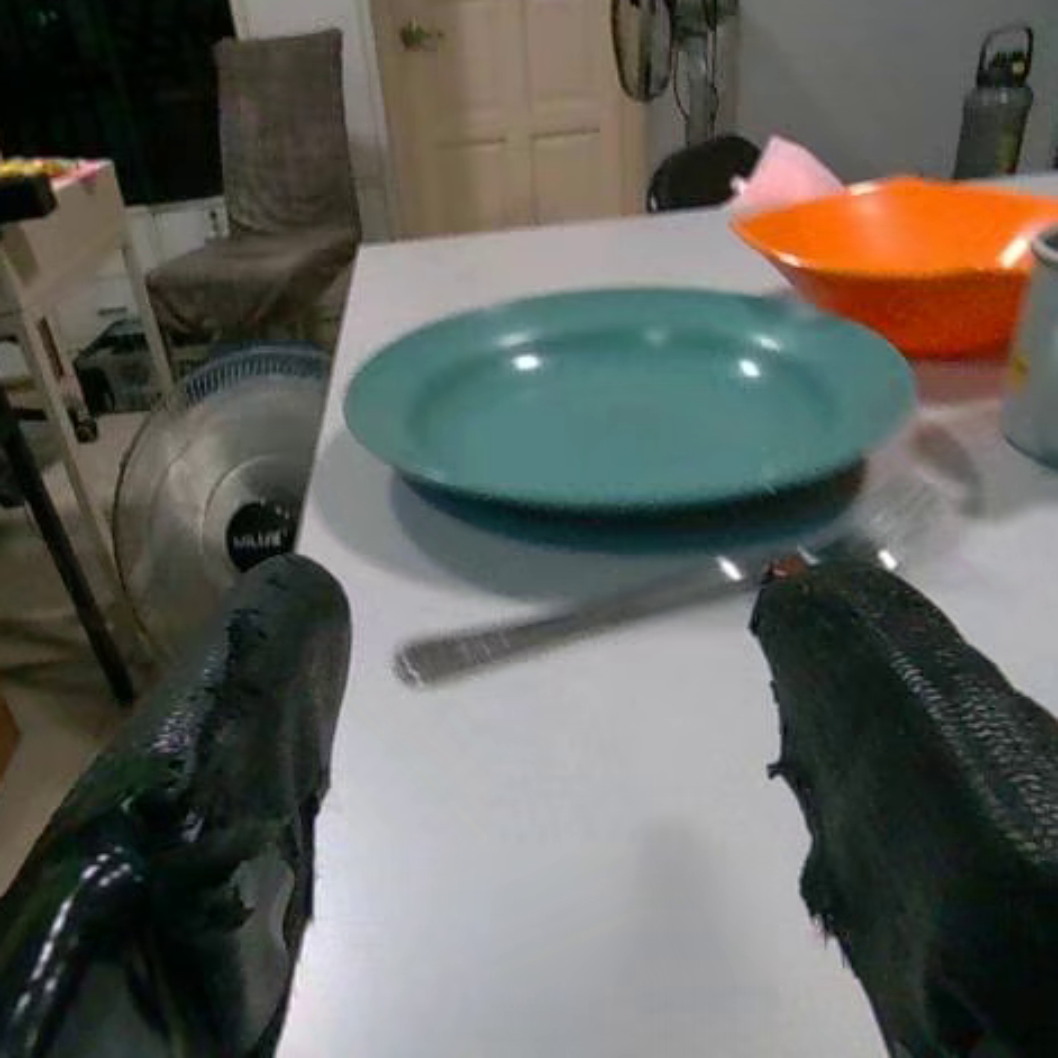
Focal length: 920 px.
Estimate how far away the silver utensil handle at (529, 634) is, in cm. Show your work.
Physical size ≈ 12.4 cm
Opposite edges: (394, 669), (759, 576)
Size in pixels = √((759 - 394)² + (669 - 576)²) = 377 px
Depth = focal length × physical size / size in pixels = 920 × 12.4 / 377 = 30.3 cm
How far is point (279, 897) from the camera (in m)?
0.072
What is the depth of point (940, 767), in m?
0.065
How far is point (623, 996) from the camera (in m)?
0.186
